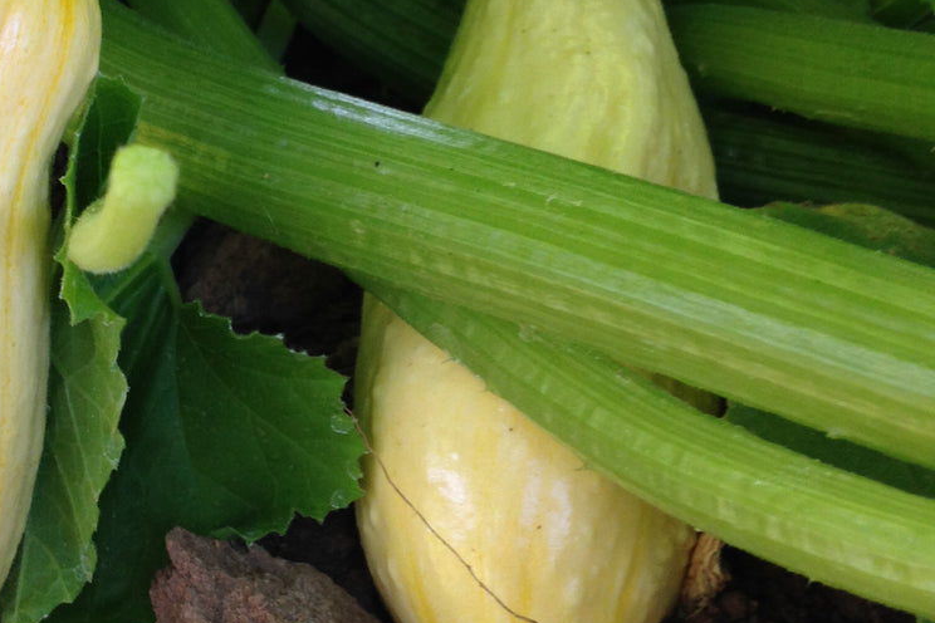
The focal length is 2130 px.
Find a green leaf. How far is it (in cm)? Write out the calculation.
Position in the image: (76, 396)
Edge pixels: (35, 622), (112, 79)
Size in pixels = √((112 − 35)² + (622 − 79)²) = 548 px
Real size ≈ 9.6 cm
Depth = focal length × real size ÷ size in pixels = 2130 × 9.6 ÷ 548 = 37.3 cm
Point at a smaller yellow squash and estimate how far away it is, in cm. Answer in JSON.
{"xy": [567, 91], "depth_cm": 41.0}
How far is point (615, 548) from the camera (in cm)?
40.0
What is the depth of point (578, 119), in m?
0.41
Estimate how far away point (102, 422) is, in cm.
36.8
